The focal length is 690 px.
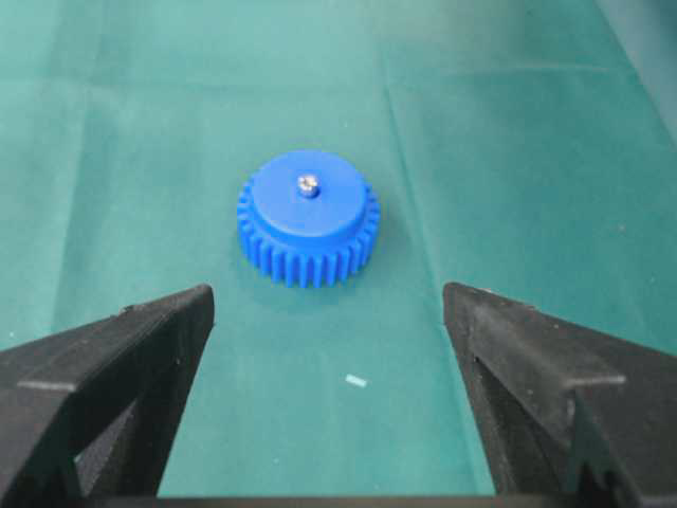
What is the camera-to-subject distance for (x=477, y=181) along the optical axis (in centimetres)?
48.8

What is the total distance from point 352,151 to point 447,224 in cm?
9.0

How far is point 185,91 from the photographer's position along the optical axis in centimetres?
52.3

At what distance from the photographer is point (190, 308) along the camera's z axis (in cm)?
13.8

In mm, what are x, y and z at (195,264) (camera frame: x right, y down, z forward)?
(-87, 0, 431)

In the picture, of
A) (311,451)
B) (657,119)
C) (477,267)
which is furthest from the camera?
(657,119)

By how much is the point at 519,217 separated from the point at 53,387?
419 mm

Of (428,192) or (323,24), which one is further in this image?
(323,24)

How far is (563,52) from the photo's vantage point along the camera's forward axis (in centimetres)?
58.5

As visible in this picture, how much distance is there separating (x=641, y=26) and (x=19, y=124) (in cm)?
51.5

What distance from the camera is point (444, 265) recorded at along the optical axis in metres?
0.443

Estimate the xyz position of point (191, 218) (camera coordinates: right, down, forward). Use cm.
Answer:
(-9.3, -3.0, 45.1)

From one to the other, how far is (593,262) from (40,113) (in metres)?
0.401

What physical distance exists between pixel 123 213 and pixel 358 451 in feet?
0.713

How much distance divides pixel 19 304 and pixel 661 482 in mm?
395

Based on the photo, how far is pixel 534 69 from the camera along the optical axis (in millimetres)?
568

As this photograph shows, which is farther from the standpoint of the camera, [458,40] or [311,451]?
[458,40]

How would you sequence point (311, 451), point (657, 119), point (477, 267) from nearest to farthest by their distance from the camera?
1. point (311, 451)
2. point (477, 267)
3. point (657, 119)

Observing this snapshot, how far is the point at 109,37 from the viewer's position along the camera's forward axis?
55.5 cm

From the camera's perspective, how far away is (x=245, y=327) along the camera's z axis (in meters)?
0.408

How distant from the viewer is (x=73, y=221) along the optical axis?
0.442 meters

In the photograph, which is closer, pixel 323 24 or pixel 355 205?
pixel 355 205

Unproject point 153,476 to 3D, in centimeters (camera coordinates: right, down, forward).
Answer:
(-3.2, 3.7, 12.1)
